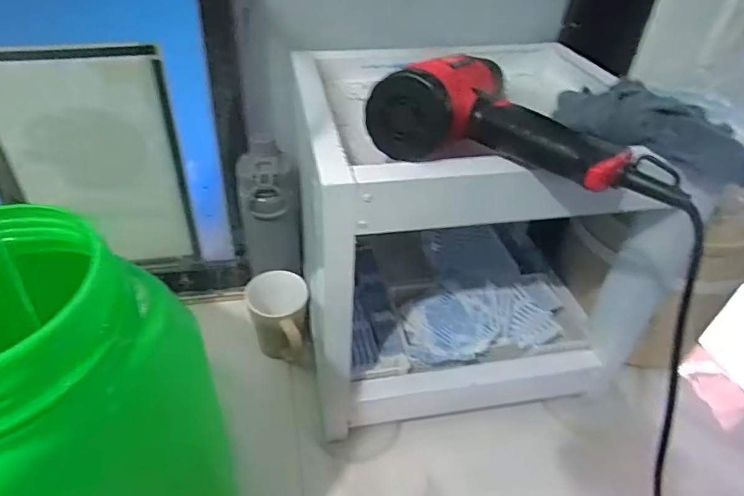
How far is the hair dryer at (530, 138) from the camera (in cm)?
37.4
